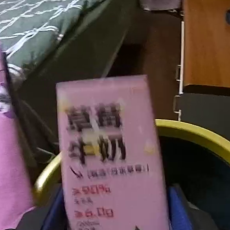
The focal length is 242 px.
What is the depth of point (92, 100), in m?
0.116
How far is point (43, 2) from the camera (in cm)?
136.0
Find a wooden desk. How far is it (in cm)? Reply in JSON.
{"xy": [217, 46], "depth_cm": 66.7}
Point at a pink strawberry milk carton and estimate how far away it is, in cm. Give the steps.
Pixel: (114, 188)
Endpoints: (65, 201), (166, 189)
Span in pixels = √((166 − 65)² + (201 − 189)²) = 102 px
Physical span ≈ 4.8 cm
Distance from the camera = focal length × physical span / span in pixels = 242 × 4.8 / 102 = 11.4 cm
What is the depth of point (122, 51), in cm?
204.0
